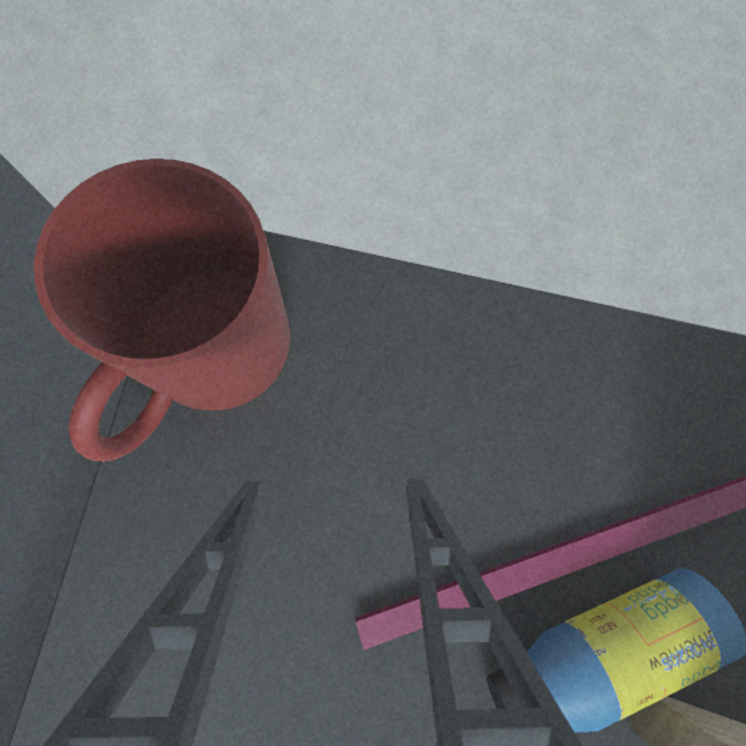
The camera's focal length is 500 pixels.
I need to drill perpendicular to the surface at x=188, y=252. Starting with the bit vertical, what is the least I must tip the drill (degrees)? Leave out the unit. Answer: 90
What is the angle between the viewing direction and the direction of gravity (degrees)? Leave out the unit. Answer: 14
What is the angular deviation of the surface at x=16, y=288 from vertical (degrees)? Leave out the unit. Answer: 0
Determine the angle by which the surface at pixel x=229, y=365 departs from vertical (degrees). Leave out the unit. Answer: 0
